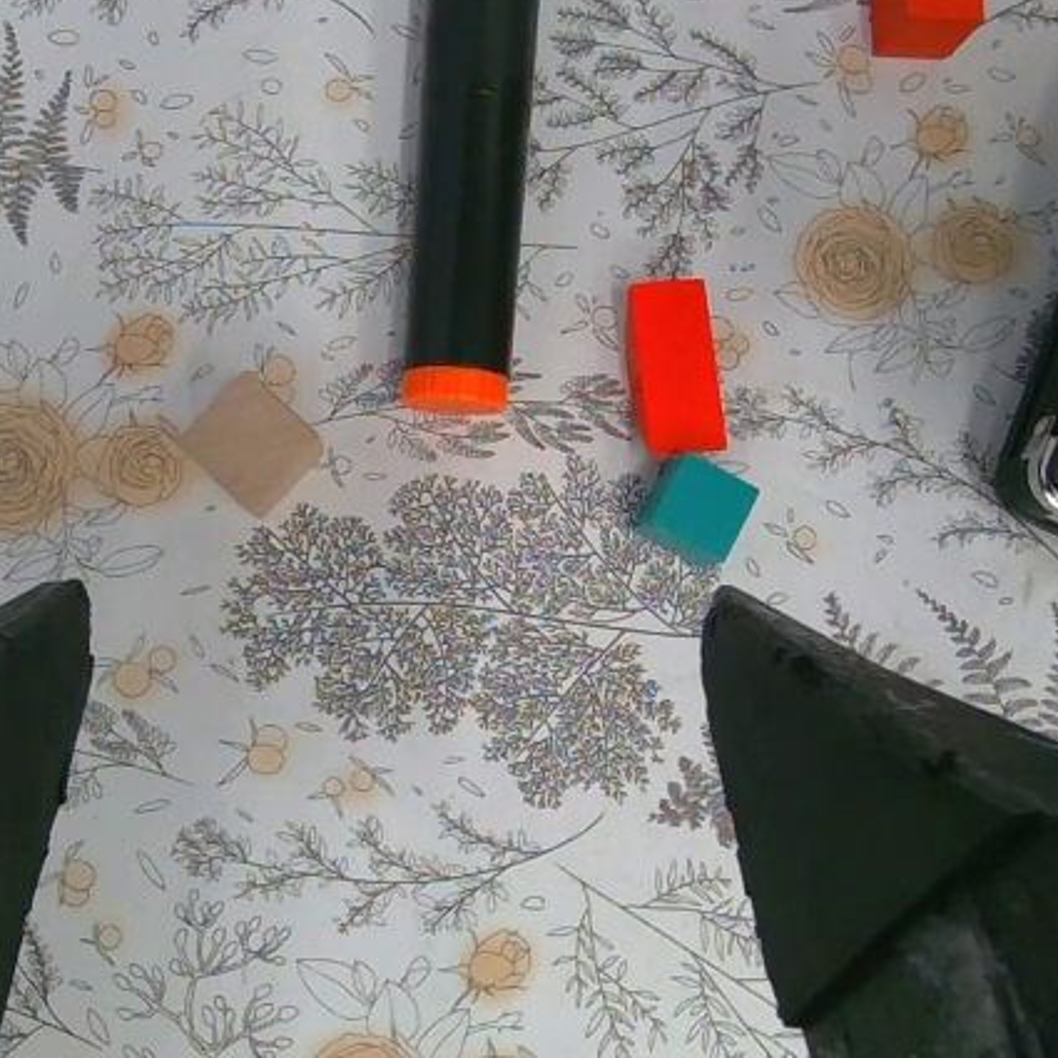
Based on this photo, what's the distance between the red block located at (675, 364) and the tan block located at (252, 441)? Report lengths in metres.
Best guess: 0.131 m.
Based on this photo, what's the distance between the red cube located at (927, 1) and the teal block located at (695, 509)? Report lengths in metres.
Best guess: 0.182 m.
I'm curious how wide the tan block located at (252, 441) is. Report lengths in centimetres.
roughly 3.5 cm
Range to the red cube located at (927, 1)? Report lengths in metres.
Its depth is about 0.338 m.
